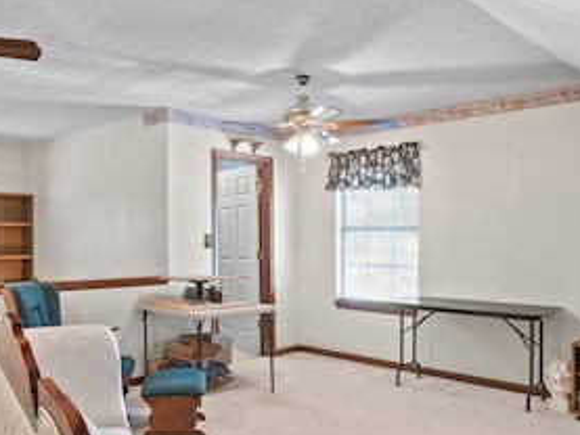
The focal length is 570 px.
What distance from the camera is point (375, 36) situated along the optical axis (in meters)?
3.51

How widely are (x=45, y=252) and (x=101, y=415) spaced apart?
4459 mm

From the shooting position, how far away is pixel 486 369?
532 cm

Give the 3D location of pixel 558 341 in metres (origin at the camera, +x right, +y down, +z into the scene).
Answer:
(2.09, 1.02, 5.01)

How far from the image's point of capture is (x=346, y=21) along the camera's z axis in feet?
10.7

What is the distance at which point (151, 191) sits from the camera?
5228 millimetres

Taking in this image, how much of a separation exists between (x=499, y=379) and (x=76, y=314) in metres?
3.66

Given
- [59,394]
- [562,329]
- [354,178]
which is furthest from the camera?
[354,178]

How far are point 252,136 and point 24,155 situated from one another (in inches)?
123

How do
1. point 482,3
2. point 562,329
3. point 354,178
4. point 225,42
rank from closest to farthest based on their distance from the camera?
point 482,3
point 225,42
point 562,329
point 354,178

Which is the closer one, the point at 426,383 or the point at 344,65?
the point at 344,65

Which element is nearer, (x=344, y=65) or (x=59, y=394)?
(x=59, y=394)

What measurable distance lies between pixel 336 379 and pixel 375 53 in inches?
115

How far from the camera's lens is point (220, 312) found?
14.1 feet

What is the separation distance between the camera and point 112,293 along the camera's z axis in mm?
4590

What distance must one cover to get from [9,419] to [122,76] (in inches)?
123

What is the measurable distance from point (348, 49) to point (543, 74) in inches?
65.5

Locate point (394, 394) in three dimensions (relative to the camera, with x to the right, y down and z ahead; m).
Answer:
(0.81, 1.48, 4.89)

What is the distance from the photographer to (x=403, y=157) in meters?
5.75

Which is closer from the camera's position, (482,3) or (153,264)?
(482,3)

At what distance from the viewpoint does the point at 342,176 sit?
20.2ft

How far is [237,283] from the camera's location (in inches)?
252

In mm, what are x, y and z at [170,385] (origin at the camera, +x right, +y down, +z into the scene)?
(-794, 1098, 3551)
